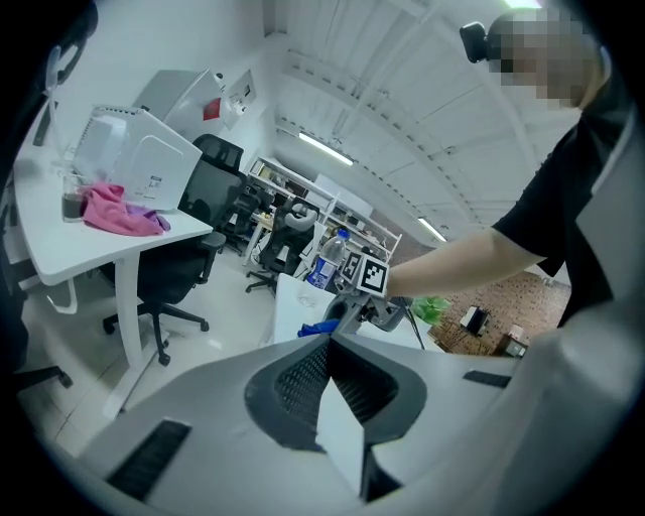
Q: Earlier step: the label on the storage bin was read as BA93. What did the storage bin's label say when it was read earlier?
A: The storage bin's label read BA93.
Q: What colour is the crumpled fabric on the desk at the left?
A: Pink and purple
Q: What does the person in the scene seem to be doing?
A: Handling a device over a white table
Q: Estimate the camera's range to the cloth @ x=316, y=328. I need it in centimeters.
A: Approximately 27 cm.
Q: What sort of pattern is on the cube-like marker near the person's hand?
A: Black-and-white square pattern
